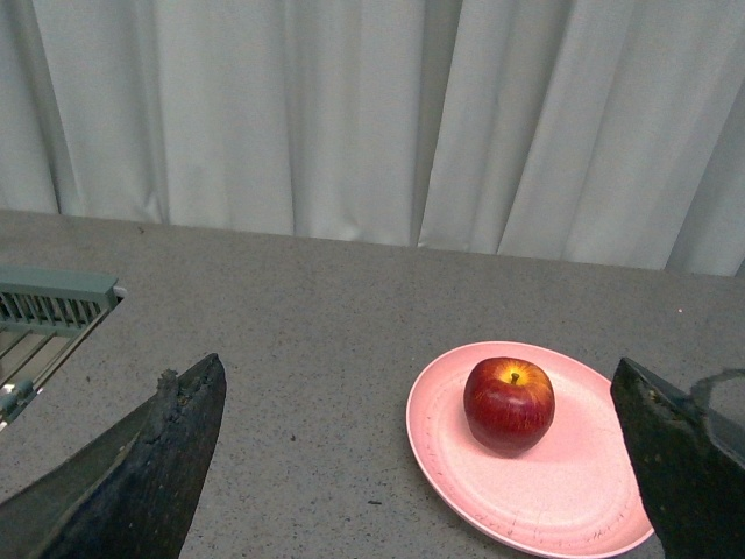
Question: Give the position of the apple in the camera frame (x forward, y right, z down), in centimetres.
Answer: (38.3, 11.3, 9.0)

